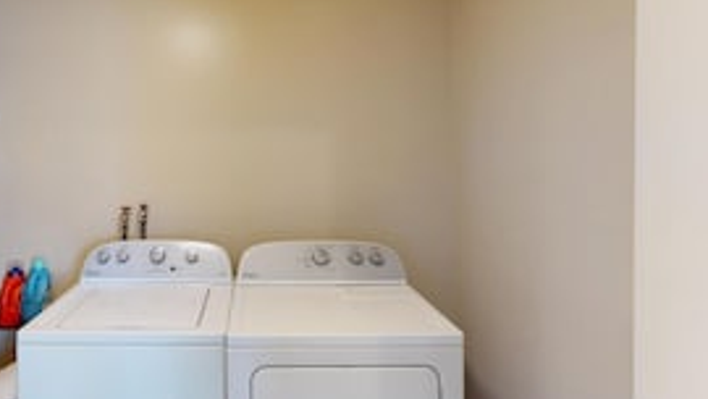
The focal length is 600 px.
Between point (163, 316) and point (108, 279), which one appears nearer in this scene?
point (163, 316)

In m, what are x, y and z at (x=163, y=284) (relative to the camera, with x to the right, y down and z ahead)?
(-0.83, 0.36, 2.47)

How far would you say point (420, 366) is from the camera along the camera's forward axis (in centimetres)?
188

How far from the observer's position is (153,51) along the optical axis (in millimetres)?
2629

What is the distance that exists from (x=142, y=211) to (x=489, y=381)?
65.5 inches

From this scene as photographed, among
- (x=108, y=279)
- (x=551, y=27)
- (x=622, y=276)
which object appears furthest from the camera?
(x=108, y=279)

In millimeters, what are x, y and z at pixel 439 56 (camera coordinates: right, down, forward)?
(365, -692, 2894)

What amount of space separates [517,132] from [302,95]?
3.29 feet

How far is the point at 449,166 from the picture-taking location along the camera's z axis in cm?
294

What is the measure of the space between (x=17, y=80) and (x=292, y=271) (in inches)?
61.7

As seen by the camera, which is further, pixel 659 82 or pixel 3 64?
pixel 3 64

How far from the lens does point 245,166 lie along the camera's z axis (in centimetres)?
276

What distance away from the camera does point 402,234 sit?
293 cm

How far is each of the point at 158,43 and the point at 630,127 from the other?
6.43 feet

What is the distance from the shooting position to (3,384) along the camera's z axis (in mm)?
2081

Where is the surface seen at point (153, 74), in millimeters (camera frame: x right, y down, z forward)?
(-966, -593, 2643)

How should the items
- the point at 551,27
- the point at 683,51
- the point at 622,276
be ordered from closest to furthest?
the point at 683,51 < the point at 622,276 < the point at 551,27

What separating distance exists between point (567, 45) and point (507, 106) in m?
0.45

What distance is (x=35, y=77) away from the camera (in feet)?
8.35

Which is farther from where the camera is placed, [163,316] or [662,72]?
[163,316]

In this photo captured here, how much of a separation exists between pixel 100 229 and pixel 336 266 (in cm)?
112

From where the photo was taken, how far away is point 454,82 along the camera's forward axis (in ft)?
9.39

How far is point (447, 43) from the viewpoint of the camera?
9.49 ft
